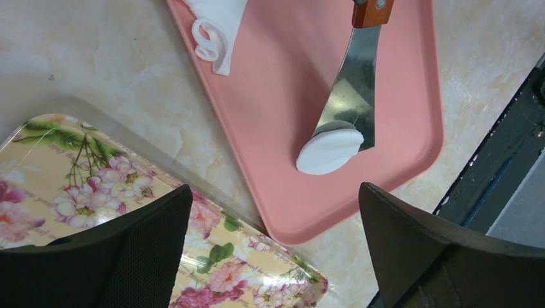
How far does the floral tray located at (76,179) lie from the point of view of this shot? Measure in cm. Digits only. 19.1
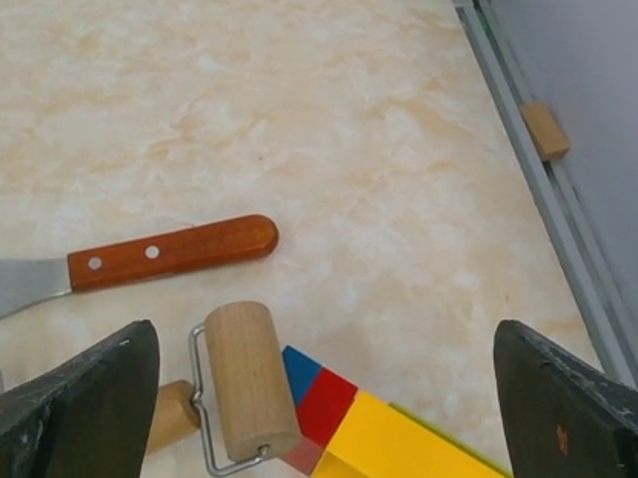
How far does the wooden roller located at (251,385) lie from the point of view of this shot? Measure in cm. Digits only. 26.0
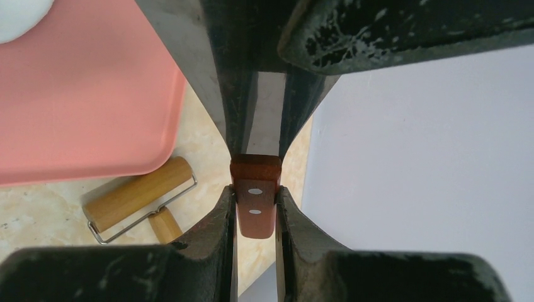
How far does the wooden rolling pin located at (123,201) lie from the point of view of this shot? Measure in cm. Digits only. 25.9
